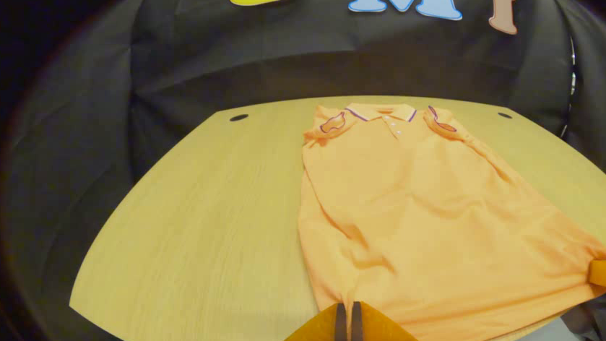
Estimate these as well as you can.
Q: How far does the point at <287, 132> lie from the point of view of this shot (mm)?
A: 508 mm.
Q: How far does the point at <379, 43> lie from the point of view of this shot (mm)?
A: 611 mm.
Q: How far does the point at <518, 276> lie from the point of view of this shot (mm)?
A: 127 mm.
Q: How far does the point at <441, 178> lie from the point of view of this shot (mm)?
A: 286 mm.
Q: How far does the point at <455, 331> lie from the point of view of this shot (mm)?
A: 109 mm.
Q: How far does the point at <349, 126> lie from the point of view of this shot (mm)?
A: 474 mm.
